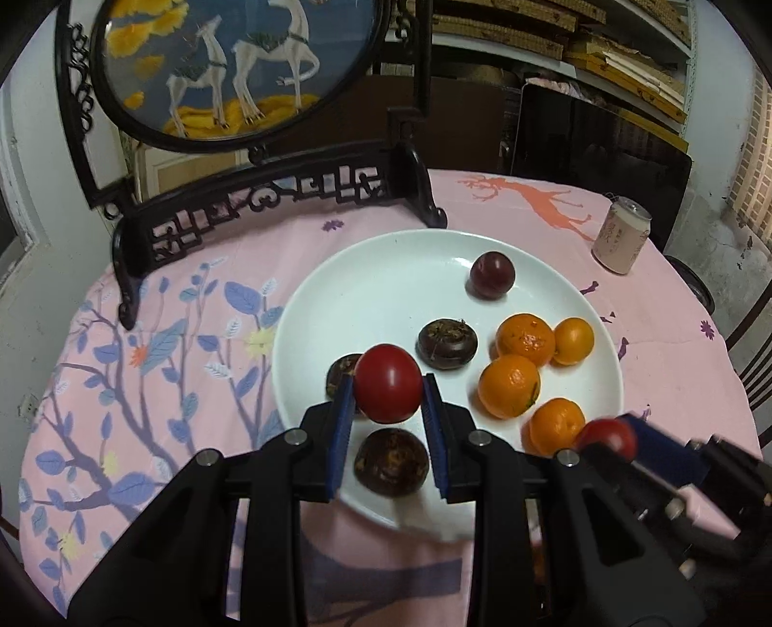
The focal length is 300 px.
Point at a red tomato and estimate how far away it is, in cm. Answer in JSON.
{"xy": [389, 384], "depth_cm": 10.7}
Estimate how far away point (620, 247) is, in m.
0.28
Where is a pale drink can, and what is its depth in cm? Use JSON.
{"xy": [620, 237], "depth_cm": 27.4}
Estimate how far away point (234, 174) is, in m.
0.26
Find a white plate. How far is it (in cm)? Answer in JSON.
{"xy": [386, 270], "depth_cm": 26.3}
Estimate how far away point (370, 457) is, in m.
0.14
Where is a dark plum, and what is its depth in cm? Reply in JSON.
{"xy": [492, 276], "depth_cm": 23.6}
